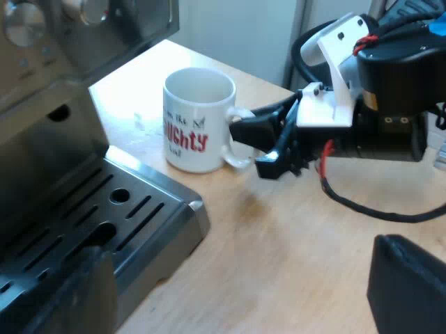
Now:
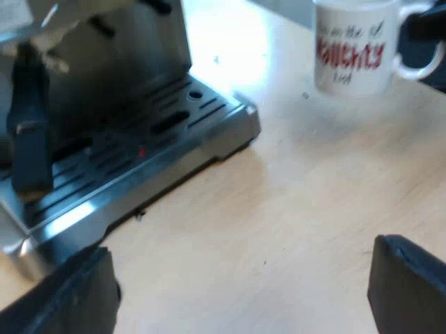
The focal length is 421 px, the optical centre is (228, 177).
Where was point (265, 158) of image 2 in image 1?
[222, 259]
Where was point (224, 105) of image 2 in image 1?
[163, 205]
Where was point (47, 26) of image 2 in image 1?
out of view
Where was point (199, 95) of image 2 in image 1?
[126, 196]
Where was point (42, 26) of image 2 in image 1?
out of view
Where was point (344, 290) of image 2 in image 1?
out of view
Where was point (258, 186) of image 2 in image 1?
[220, 305]
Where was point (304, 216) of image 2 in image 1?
out of view
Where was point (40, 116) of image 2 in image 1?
out of view
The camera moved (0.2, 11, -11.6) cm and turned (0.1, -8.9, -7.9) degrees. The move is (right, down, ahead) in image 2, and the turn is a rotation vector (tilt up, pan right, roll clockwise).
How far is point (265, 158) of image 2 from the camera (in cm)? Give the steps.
In image 1: (222, 259)
Lens distortion: small
With the camera's turn undone = (222, 259) rotated by (-0.1, 8.9, 7.9) degrees = (276, 263)
Parallax in y = 263 - 158 = 105 px
Pixels from centre = 263 - 177 = 86 px
Depth = (focal length × move down - pixels from centre × move ahead) / parallax = (421 × 11 - 86 × (-11.6)) / 105 = (4631 - (-997.6)) / 105 = 5628.6 / 105 = 53.6 cm
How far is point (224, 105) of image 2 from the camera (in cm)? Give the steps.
In image 1: (163, 205)
Lens distortion: small
With the camera's turn undone = (163, 205) rotated by (-0.1, 8.9, 7.9) degrees = (225, 201)
Parallax in y = 201 - 105 = 96 px
Pixels from centre = 201 - 177 = 24 px
Depth = (focal length × move down - pixels from centre × move ahead) / parallax = (421 × 11 - 24 × (-11.6)) / 96 = (4631 - (-278.4)) / 96 = 4909.4 / 96 = 51.1 cm
